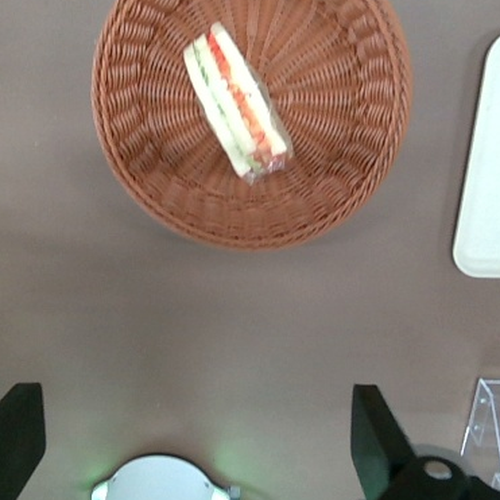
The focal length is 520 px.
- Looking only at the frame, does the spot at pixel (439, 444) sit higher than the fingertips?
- no
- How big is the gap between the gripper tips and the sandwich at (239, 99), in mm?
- around 321 mm
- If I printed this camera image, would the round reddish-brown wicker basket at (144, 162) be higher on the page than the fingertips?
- yes
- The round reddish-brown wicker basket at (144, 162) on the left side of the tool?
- yes
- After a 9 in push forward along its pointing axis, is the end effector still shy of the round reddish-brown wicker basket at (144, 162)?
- yes
